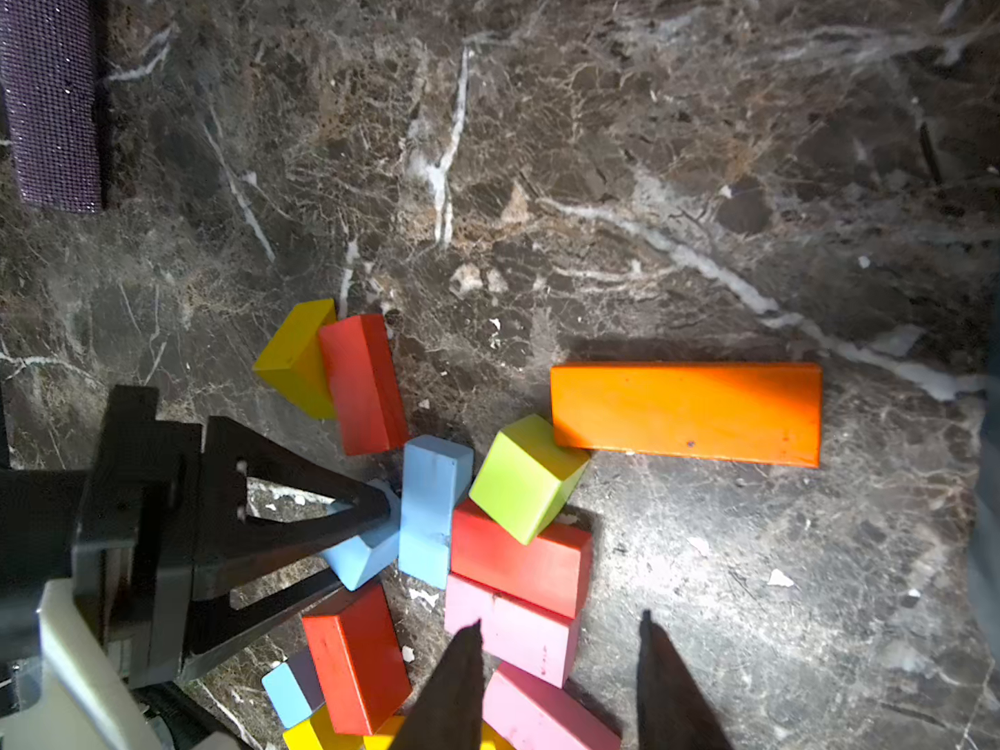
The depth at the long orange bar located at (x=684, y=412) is 6.1 inches.
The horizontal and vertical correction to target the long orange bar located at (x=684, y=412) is 1.7 inches right and 0.4 inches up.
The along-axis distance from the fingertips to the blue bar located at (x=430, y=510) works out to 3.9 inches.
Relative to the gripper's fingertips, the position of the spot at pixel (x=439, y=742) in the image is lower.
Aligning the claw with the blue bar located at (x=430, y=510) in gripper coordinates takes 2.2 inches left and 2.1 inches down.
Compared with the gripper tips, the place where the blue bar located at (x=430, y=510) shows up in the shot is higher.
